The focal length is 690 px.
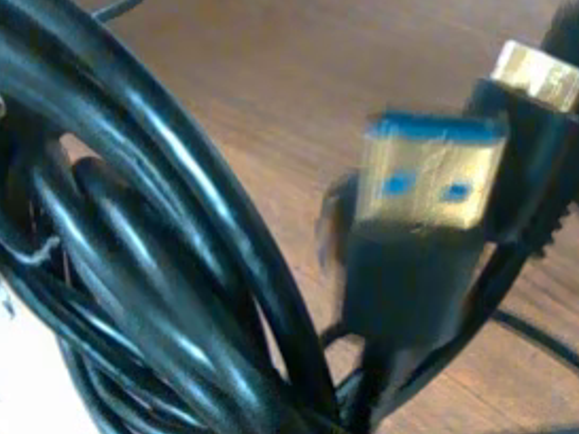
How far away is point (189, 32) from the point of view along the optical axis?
0.739 m

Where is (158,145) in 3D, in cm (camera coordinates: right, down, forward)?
(-1.9, -1.0, 10.5)

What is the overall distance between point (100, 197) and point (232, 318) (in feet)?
0.094

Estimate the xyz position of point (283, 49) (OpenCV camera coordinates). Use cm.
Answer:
(-0.4, -15.6, 66.4)

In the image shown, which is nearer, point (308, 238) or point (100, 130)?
point (100, 130)

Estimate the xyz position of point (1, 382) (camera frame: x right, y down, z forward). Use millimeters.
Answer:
(-231, 134, 562)

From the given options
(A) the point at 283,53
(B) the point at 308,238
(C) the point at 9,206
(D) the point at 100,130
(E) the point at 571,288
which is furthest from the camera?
(A) the point at 283,53

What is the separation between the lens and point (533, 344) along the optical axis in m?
0.407

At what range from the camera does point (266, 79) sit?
649 millimetres

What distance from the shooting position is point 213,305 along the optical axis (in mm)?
108

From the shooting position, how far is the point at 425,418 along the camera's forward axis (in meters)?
0.408

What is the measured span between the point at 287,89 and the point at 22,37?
0.540 metres

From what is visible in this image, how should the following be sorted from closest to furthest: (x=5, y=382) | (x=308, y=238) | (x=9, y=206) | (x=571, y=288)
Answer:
(x=9, y=206), (x=571, y=288), (x=308, y=238), (x=5, y=382)

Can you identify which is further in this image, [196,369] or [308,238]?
[308,238]

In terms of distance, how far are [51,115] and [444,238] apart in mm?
64

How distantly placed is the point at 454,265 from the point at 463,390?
316mm

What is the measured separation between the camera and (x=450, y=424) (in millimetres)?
399

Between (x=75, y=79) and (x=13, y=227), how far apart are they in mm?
40

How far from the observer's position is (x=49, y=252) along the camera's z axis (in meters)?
0.129

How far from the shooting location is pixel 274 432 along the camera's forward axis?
105 mm

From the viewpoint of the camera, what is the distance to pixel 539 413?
38.2 cm

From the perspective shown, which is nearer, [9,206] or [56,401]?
[9,206]
